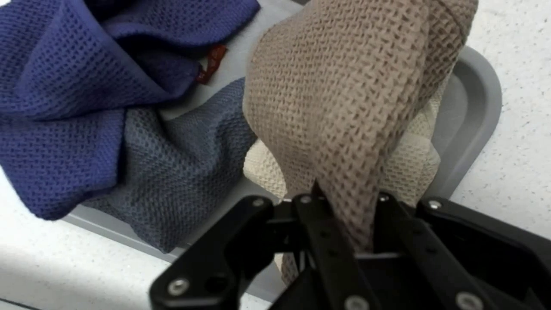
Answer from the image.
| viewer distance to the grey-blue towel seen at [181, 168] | 25 cm |
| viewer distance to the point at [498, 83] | 25 cm |
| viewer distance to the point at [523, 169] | 29 cm |
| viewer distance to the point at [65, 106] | 22 cm |
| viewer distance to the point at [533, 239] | 10 cm |
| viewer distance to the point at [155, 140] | 25 cm |
